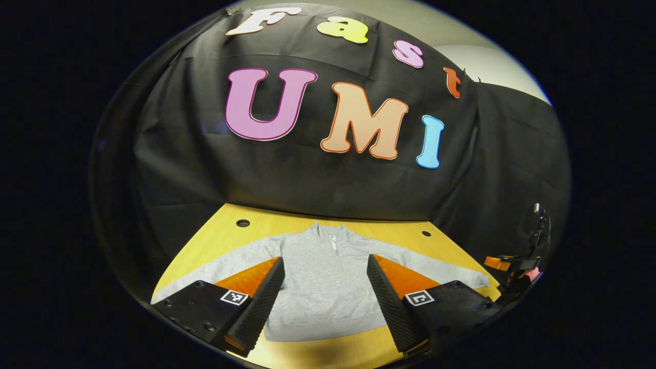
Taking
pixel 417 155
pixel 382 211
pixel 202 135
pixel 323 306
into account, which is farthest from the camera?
pixel 382 211

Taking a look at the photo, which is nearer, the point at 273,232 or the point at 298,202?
the point at 273,232

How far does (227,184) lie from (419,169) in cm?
82.2

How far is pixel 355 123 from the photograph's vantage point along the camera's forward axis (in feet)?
1.752

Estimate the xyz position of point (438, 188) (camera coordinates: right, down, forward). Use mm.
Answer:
(556, 2, 690)

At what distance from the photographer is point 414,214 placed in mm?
732

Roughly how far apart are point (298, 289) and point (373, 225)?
1.539 ft

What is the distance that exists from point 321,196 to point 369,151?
0.274m

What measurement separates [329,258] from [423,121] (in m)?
0.691

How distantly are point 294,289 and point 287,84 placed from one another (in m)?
0.687

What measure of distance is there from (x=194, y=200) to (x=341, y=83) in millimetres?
772

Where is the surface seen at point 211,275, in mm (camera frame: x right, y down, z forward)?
(-294, 252, 279)

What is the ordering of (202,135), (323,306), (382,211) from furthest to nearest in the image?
1. (382,211)
2. (202,135)
3. (323,306)

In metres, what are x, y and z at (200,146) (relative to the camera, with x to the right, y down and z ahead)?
(-0.494, -0.184, 0.477)

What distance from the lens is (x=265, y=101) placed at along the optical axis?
1.491 feet

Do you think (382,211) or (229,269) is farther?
(382,211)

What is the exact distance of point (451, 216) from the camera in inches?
29.94

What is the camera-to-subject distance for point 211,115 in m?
0.435

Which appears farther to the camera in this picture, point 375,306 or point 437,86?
point 437,86

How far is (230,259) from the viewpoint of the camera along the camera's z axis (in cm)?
35.8

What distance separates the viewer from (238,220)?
0.556 m

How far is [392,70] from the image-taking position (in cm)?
45.7

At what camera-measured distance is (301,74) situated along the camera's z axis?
42.6 centimetres
